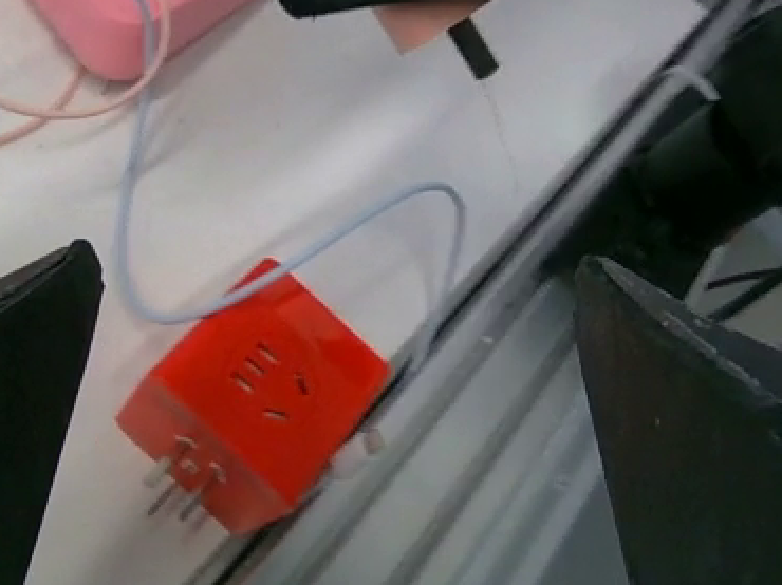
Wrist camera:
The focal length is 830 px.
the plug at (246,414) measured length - 3.6 inches
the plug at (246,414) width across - 2.3 inches
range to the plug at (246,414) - 9.8 inches
